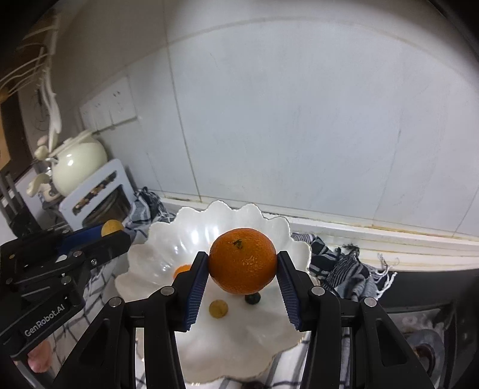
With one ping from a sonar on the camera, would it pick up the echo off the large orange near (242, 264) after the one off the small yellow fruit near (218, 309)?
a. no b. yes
a
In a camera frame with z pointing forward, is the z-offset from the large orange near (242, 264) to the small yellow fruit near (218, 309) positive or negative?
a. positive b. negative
a
